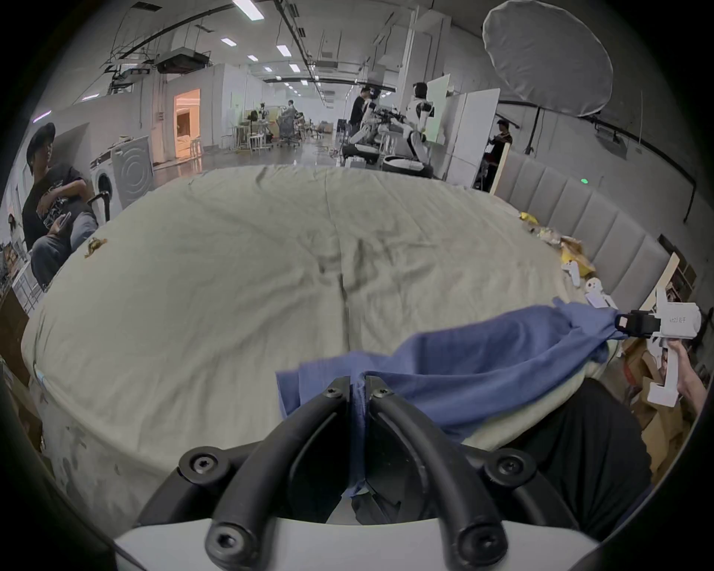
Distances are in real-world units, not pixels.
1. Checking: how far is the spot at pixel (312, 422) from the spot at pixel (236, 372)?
0.154 m
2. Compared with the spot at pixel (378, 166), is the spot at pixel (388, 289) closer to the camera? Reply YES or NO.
YES
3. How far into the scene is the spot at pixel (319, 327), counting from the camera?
0.234 m
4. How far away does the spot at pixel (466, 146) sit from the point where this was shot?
2.479 m
